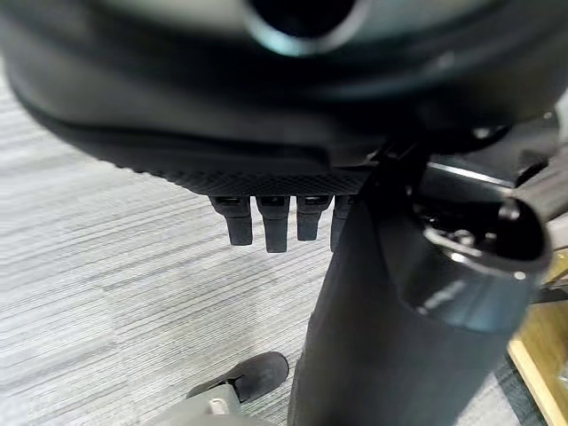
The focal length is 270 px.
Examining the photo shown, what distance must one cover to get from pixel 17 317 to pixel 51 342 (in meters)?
0.074

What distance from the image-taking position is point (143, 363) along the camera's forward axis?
49.0cm

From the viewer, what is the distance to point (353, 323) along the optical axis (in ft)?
0.228

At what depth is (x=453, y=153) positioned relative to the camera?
0.056 m

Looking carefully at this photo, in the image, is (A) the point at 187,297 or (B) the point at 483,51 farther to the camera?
(A) the point at 187,297

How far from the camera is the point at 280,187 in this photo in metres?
0.082

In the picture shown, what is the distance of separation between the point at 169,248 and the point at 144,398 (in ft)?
0.878

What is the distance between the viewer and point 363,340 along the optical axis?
6.8 cm

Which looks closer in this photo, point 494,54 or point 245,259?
point 494,54

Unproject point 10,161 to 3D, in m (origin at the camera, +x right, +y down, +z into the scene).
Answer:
(-0.555, -0.122, 0.513)

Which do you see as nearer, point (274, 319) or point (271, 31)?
point (271, 31)

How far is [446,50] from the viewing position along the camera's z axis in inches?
1.80

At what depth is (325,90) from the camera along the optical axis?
5.1cm

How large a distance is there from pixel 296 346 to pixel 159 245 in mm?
345

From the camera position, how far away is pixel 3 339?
17.74 inches

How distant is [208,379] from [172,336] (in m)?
0.104

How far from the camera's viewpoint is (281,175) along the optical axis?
73 mm

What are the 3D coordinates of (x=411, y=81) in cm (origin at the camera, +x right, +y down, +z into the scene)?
(2.1, -2.6, 5.0)

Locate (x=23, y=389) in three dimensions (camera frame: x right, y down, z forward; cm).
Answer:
(-46.3, 28.0, 44.3)

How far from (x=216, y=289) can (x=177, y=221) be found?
16.1cm

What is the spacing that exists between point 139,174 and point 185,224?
0.141 metres
